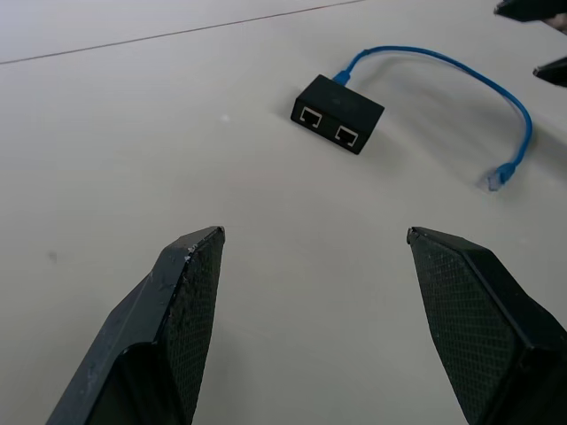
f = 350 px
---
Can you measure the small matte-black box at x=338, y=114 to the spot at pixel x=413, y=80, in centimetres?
Around 13.5 centimeters.

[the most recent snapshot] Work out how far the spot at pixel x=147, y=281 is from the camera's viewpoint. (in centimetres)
Around 6.7 centimeters.

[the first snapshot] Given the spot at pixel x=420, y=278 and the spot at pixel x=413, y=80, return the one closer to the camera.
The spot at pixel x=420, y=278.

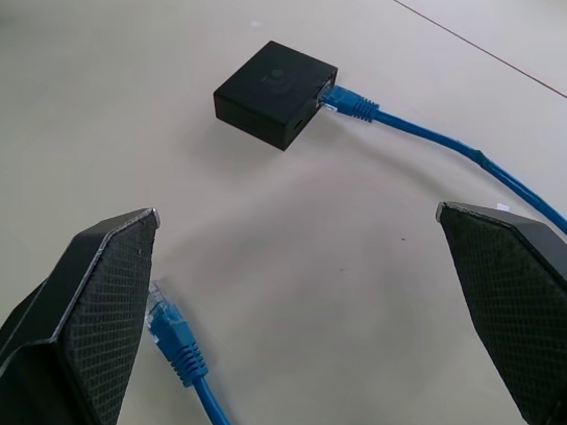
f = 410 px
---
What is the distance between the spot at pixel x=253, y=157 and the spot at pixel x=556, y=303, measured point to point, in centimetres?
Around 15.5 centimeters.

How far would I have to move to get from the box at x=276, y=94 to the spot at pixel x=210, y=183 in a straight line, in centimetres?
Around 5.6 centimeters.

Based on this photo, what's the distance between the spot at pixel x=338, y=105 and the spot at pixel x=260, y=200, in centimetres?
Around 7.0 centimeters.

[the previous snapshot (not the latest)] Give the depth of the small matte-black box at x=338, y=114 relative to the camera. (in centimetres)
Around 22.6 centimeters.

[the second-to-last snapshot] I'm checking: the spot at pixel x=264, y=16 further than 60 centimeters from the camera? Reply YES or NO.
NO.

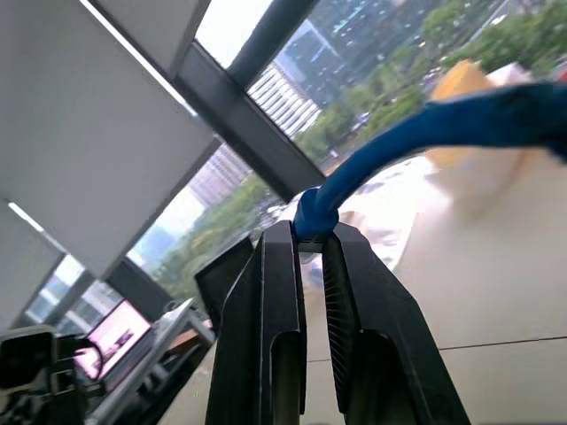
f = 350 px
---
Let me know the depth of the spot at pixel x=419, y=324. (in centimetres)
Around 6.3 centimeters.

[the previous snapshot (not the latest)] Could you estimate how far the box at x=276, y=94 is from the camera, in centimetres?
Around 20.5 centimeters.

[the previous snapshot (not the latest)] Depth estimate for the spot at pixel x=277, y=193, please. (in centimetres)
Around 19.2 centimeters.

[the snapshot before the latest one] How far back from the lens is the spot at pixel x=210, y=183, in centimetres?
Around 19.2 centimeters.

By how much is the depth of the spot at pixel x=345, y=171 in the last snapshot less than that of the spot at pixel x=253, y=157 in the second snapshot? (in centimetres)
12.9 centimeters.

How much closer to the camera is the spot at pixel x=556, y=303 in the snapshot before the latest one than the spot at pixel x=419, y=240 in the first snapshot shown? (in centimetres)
4.0 centimeters.

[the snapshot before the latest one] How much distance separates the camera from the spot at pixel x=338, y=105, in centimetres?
Around 21.6 centimeters.

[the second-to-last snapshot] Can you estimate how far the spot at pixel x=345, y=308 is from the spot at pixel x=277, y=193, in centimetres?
Around 6.3 centimeters.

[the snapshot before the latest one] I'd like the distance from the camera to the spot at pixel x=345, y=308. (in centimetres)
Around 15.7 centimeters.

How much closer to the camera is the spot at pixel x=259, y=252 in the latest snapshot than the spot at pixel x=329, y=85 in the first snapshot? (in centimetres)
16.3 centimeters.

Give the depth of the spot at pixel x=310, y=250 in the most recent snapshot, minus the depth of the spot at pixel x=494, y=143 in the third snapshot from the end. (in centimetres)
-19.3 centimeters.

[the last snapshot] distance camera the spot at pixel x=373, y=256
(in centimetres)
Around 7.6 centimeters.

